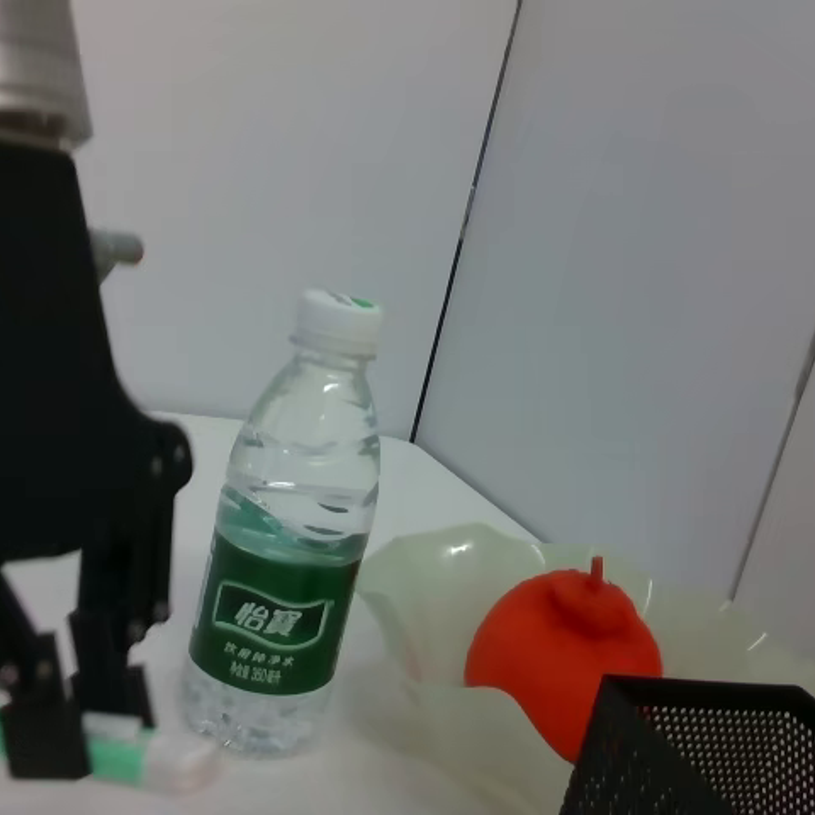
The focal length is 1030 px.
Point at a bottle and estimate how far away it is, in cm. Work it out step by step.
Position in the image: (301, 479)
Edges: (236, 748), (349, 297)
Size in pixels = sqrt((349 - 236)^2 + (748 - 297)^2) = 465 px
True size ≈ 17.8 cm
Distance from the camera = focal length * true size / size in pixels = 1030 * 17.8 / 465 = 39.4 cm
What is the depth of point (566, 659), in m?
0.443
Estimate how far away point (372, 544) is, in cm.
65.3
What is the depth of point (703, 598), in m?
0.539
